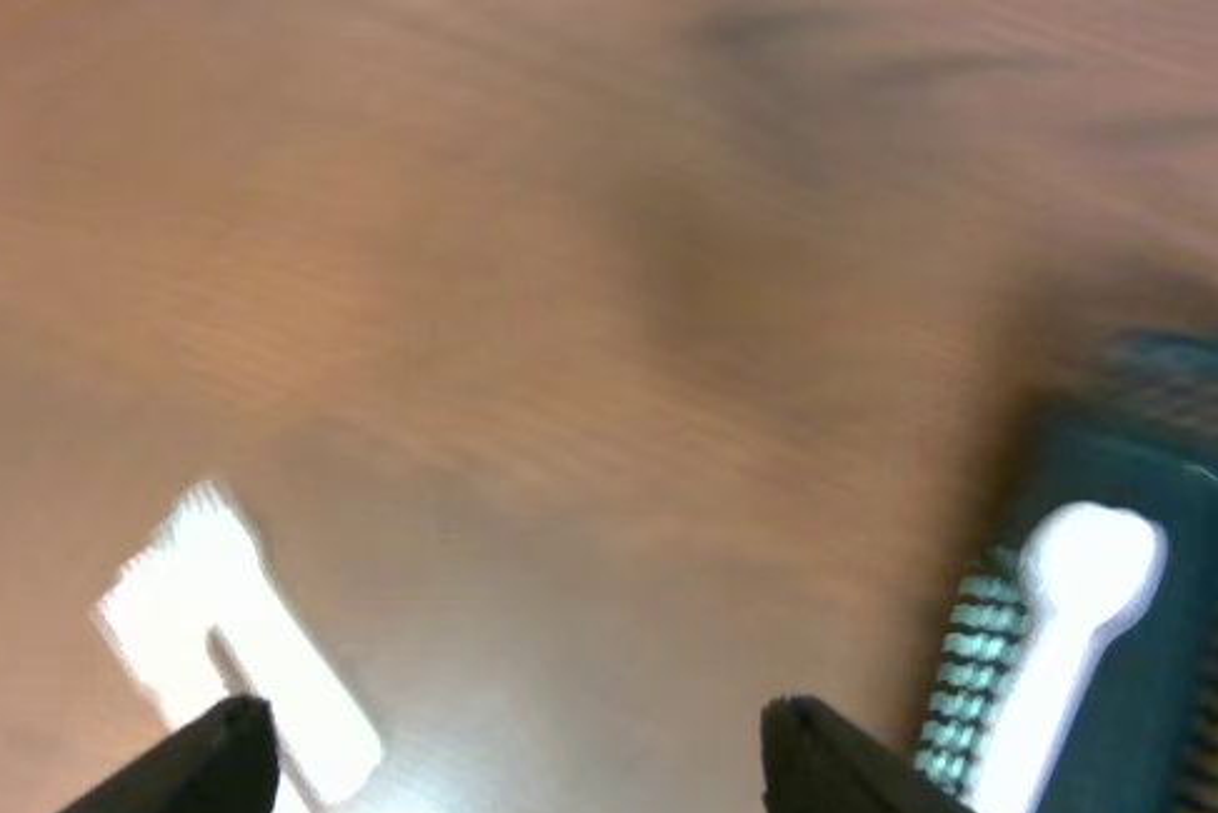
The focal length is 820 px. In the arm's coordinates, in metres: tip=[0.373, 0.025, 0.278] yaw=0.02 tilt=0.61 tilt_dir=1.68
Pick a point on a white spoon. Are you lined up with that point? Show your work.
White spoon: at (1096, 549)
Going straight down, the gripper lands at: (542, 615)
Gap right in the picture ≈ 0.246 m
Gap up in the picture ≈ 0.031 m
Picture right, in the arm's axes = (cos(yaw), sin(yaw)) = (cos(0.02), sin(0.02)) = (1.000, 0.020)
Picture up, in the arm's axes = (-sin(yaw), cos(yaw)) = (-0.020, 1.000)
Move = gap right · picture right + gap up · picture up = 0.246 · (1.000, 0.020) + 0.031 · (-0.020, 1.000) = (0.245, 0.036) m
Goal = tip + move = (0.373, 0.025) + (0.245, 0.036) = (0.618, 0.061) m
Distance to move = √(0.245² + 0.036²) = 0.248 m
Lined up (within 0.02 m)? 0.248 ≥ 0.02, so no
